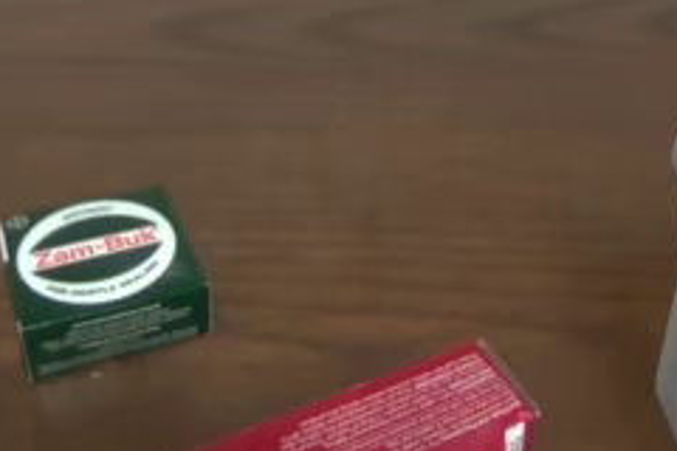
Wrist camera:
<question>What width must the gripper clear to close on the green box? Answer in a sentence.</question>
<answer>I'd say 6.2 cm.</answer>
